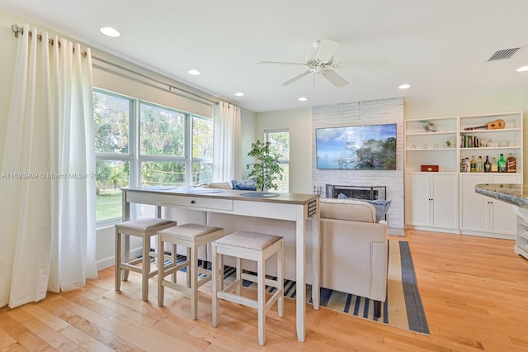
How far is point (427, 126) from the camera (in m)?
4.613
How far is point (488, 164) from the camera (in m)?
4.211
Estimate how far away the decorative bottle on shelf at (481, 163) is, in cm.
426.8
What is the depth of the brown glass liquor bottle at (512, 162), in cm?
403.9
